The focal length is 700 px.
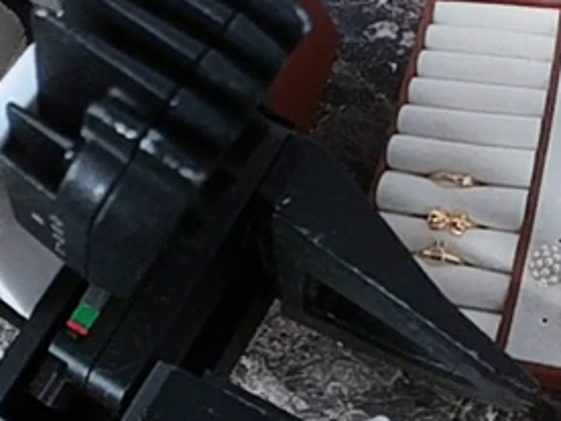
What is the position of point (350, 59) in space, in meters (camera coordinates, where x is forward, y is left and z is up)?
(0.322, -0.033, 0.071)

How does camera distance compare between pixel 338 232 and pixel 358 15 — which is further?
pixel 358 15

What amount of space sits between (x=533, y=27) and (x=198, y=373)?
0.19 meters

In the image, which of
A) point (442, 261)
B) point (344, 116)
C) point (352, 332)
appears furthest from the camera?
point (344, 116)

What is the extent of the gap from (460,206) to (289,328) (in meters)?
0.08

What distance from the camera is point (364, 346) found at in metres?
0.18

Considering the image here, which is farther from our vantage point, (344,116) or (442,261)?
(344,116)

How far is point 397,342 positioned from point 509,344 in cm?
7.0

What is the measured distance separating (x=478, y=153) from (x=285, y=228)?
0.13 meters

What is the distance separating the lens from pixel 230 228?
0.475 feet

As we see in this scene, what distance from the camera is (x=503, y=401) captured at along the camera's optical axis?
15.4cm

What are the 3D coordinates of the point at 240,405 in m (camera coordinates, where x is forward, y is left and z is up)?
(0.132, 0.008, -0.038)

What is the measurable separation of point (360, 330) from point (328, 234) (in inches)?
1.67

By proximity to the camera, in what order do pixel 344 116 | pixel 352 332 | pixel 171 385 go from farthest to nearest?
1. pixel 344 116
2. pixel 352 332
3. pixel 171 385

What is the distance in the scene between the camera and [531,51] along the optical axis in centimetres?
26.2

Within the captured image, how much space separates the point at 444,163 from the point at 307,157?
0.12m

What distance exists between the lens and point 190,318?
142mm

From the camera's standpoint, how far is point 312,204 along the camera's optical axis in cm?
14.6

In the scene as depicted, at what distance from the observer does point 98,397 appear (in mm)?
132

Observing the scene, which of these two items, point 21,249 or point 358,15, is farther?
point 358,15

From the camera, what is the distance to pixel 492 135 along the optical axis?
25.3cm

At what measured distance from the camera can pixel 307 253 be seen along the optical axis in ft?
0.49

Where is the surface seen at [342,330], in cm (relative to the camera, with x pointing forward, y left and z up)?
(18.0, -1.6, -3.1)
